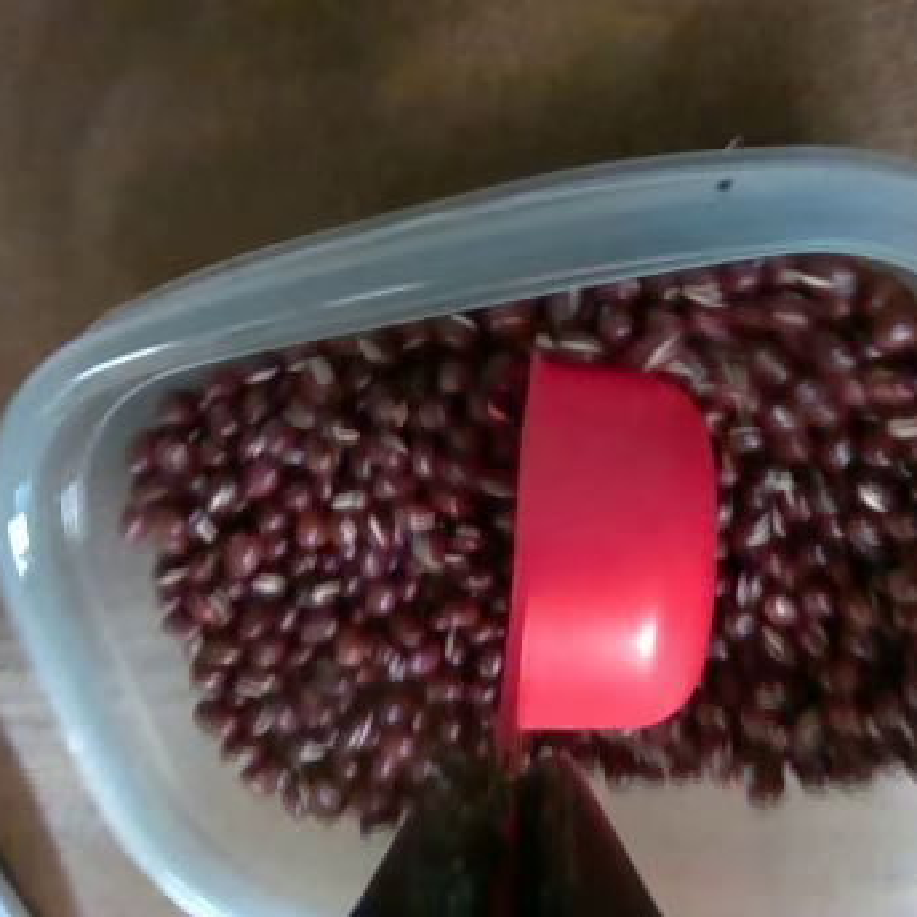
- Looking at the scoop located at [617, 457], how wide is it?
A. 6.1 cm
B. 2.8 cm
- B. 2.8 cm
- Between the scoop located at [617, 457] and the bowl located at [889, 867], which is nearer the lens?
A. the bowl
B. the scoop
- B. the scoop
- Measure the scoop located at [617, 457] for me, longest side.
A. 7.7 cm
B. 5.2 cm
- B. 5.2 cm
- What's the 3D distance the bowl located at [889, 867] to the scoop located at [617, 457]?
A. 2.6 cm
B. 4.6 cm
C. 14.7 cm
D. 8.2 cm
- C. 14.7 cm
